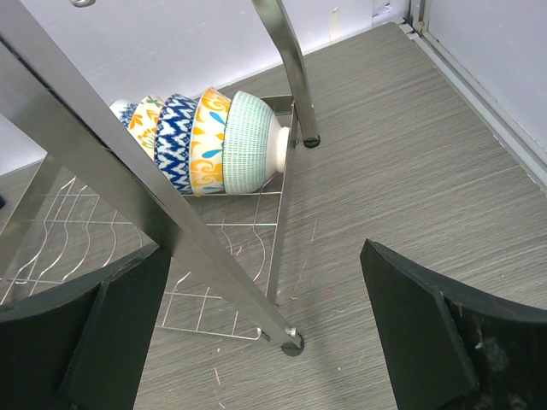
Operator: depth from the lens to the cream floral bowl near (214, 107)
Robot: 33.2 centimetres
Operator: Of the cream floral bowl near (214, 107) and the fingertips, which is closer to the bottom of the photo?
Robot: The fingertips
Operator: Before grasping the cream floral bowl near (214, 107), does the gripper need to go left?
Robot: Yes
